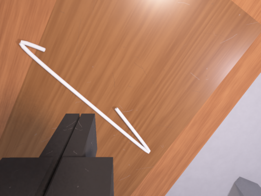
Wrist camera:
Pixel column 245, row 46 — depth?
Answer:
32.5cm
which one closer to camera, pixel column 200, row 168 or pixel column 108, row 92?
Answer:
pixel column 108, row 92
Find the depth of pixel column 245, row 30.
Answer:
31.4cm
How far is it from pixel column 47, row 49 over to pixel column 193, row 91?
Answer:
27.3cm
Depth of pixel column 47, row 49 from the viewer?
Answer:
30.7cm
